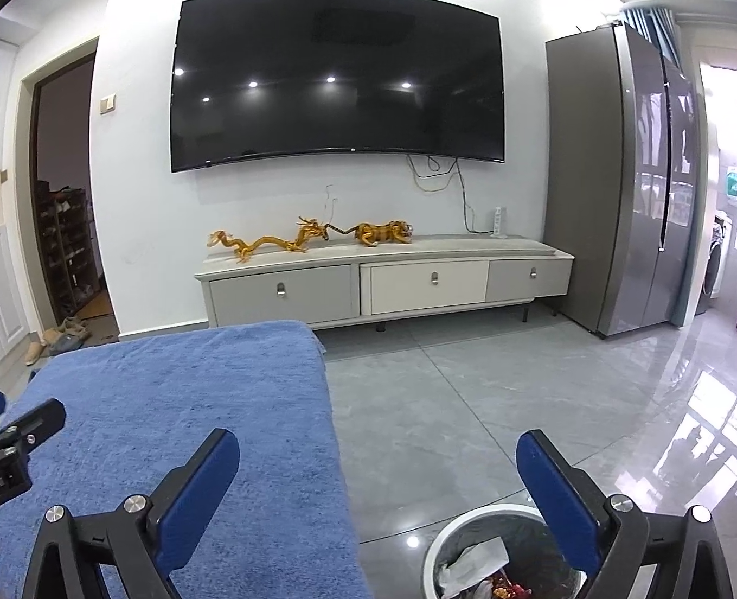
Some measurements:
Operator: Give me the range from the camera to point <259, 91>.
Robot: I'd say 116.1 centimeters.
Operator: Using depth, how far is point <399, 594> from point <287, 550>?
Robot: Just about 50.2 centimeters.
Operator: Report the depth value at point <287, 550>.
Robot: Roughly 19.8 centimeters.
